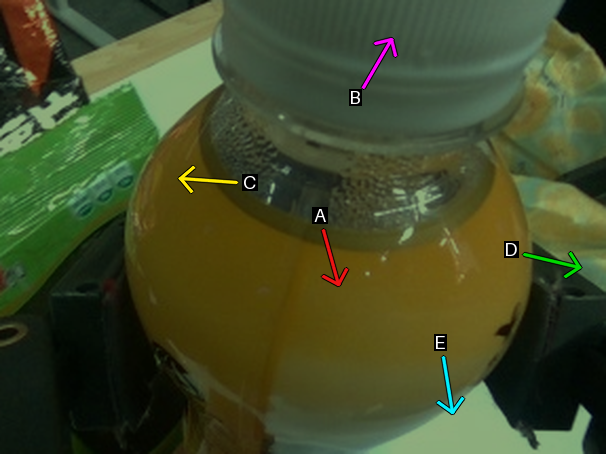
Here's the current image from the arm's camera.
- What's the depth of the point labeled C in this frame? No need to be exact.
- ~67mm
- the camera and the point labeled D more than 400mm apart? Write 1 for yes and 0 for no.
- 0
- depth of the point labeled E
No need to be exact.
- ~256mm
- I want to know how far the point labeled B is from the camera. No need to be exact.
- ~45mm
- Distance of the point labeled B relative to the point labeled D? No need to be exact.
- ~199mm
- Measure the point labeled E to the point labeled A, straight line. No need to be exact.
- ~230mm
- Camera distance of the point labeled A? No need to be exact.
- ~60mm
